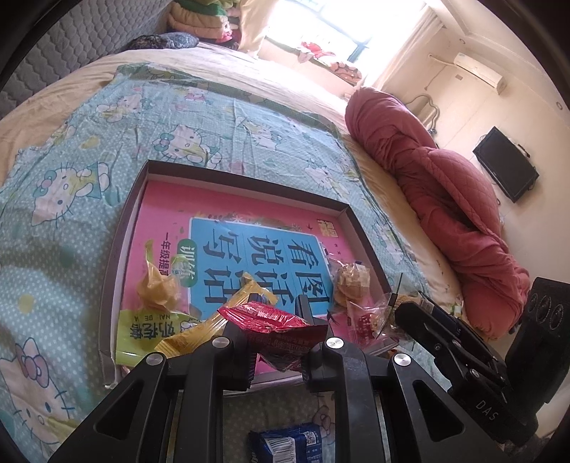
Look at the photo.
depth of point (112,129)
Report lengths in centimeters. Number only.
23.2
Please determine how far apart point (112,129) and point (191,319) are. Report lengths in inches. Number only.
12.5
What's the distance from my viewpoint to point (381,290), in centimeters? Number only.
27.1
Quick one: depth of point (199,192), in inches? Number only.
9.8
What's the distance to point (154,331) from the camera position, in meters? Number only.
0.130
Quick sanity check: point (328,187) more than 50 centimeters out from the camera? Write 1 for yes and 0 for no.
0
